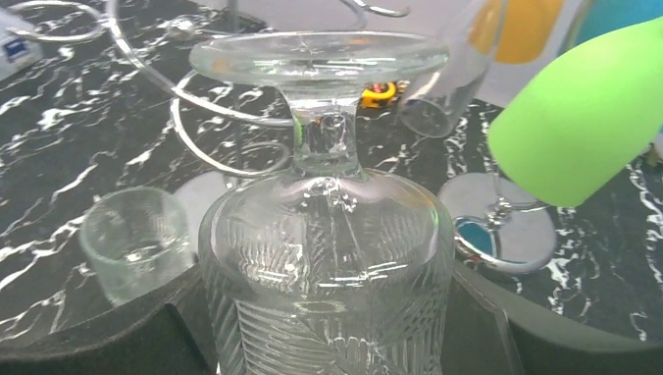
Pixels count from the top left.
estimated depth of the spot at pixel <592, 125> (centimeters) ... 24
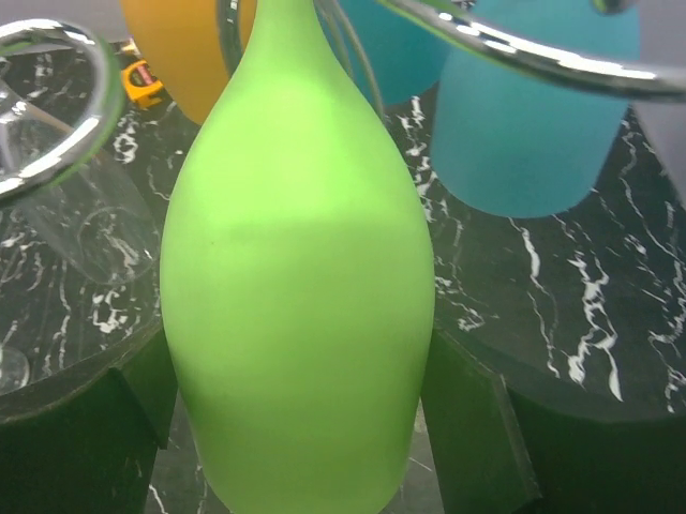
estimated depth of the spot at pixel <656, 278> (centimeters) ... 41
